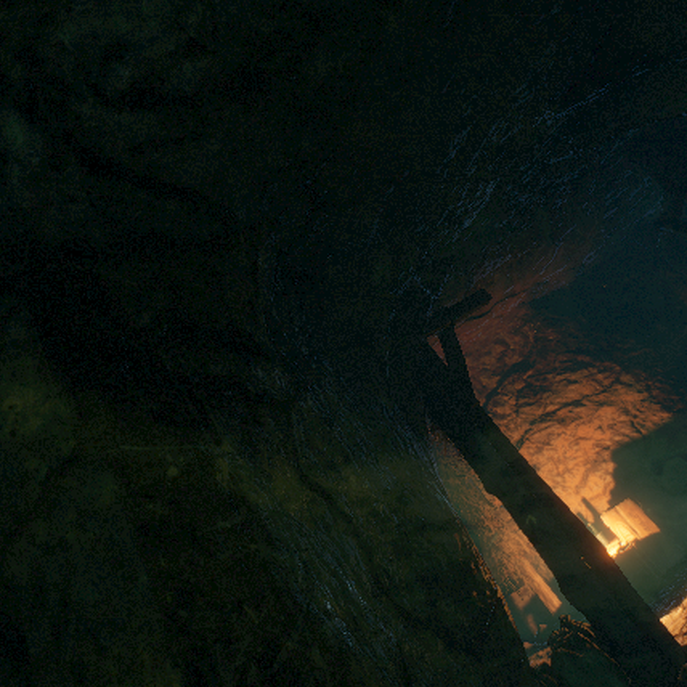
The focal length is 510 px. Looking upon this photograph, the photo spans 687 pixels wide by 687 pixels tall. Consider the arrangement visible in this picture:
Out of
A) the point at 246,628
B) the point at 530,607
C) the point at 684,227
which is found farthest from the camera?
the point at 530,607

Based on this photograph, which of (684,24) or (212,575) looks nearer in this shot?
(212,575)

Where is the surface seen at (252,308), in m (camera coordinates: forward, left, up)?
(3.98, 0.73, 0.28)

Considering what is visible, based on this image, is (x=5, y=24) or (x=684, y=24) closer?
(x=5, y=24)

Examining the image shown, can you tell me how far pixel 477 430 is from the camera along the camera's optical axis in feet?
20.2

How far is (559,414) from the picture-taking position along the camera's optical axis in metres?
10.4

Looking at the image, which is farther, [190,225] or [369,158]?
[369,158]

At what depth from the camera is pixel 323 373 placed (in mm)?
5045

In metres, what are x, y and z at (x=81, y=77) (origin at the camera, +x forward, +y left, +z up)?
(2.76, 1.54, 1.56)

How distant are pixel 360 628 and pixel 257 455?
110cm

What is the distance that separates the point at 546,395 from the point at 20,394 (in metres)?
9.68

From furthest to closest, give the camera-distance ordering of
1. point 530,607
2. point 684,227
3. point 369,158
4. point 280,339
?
point 530,607
point 684,227
point 280,339
point 369,158

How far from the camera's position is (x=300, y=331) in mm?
5079

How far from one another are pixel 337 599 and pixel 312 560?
23cm

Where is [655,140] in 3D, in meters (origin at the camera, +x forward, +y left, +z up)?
(6.96, -4.01, 2.66)

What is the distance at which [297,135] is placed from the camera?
144 inches

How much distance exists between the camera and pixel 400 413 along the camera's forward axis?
5.72 metres

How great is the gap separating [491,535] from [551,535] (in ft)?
15.9

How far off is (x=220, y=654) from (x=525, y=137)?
17.1 feet

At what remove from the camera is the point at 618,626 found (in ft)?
17.4

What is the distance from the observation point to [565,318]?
10.4 metres

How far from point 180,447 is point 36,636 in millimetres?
1035

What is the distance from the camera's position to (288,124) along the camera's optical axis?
3.51m
